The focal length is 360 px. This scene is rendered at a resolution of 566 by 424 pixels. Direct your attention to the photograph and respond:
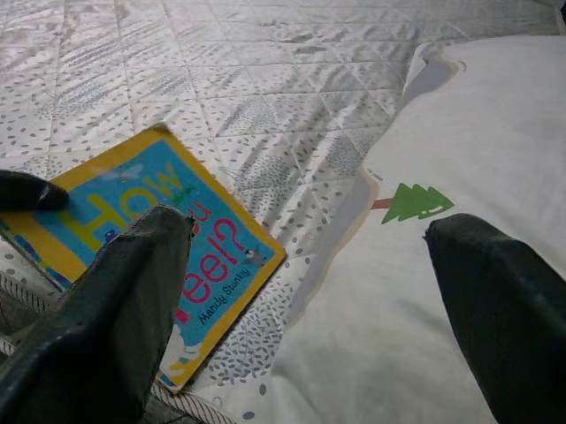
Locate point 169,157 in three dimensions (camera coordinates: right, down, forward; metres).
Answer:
(-0.110, -0.050, 0.345)

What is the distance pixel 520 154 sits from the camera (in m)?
0.234

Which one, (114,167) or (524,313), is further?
(114,167)

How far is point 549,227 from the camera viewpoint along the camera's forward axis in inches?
7.60

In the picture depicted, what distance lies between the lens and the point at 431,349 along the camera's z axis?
0.612ft

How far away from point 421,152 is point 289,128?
249mm

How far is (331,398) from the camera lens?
218 millimetres

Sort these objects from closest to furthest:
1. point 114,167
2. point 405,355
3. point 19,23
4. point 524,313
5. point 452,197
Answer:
point 524,313 < point 405,355 < point 452,197 < point 114,167 < point 19,23

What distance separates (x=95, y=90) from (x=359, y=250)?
46.3cm

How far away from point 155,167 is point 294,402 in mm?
230

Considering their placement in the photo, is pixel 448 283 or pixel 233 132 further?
pixel 233 132

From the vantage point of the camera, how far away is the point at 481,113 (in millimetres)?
283

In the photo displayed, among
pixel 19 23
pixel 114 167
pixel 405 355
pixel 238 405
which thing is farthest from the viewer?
pixel 19 23

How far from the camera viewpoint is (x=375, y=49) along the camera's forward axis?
707 mm

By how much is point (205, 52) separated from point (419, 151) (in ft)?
1.567

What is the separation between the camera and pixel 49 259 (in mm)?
255

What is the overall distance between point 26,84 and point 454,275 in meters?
0.613

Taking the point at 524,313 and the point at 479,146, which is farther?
the point at 479,146

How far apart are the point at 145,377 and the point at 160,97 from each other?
50.4 centimetres

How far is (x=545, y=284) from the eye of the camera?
0.063 metres

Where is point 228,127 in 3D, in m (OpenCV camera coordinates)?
(-0.074, -0.110, 0.481)

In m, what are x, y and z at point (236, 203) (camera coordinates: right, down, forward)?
(-0.048, -0.006, 0.363)

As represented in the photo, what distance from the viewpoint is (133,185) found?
314mm
